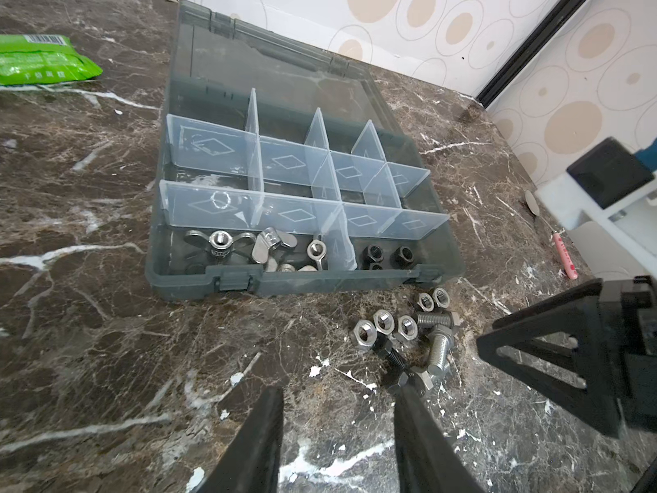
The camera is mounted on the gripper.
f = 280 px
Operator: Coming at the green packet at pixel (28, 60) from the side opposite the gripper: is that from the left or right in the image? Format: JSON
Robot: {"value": "left"}
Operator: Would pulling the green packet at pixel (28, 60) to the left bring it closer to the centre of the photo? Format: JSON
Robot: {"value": "no"}
